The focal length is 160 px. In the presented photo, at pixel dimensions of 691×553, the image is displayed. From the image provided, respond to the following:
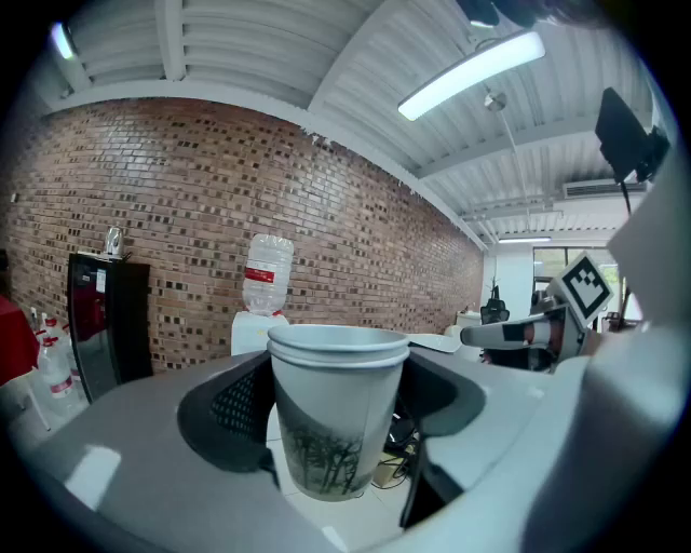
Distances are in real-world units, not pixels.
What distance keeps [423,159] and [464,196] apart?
121.7 cm

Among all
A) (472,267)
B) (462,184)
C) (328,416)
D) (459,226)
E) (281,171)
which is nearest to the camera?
(328,416)

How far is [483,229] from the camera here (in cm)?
291.2

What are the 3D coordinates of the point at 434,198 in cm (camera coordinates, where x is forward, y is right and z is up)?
(222.8, 141.1, 122.3)

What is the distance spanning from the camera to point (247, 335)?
27.27 inches

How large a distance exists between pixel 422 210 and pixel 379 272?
121.5 centimetres

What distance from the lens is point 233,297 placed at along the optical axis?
99.1cm

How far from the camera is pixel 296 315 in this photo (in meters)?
1.228

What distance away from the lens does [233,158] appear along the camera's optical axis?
0.915 metres

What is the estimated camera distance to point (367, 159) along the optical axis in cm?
154.1

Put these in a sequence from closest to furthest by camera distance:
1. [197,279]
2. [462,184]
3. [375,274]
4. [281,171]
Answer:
[197,279] < [281,171] < [375,274] < [462,184]

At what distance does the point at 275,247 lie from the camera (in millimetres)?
783

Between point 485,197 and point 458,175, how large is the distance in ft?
2.779

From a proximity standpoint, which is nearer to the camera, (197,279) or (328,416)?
(328,416)

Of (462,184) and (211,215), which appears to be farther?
(462,184)

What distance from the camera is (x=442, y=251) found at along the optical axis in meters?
2.350

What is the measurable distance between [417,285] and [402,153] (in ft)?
5.876

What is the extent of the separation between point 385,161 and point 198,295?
2.250 m

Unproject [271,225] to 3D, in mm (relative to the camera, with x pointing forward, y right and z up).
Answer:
(1105, -533, 372)

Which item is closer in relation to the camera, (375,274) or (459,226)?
(375,274)

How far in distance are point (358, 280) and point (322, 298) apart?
0.399m

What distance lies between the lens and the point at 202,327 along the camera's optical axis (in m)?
0.877

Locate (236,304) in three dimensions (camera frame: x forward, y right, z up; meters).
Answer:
(1.003, -0.745, -0.195)
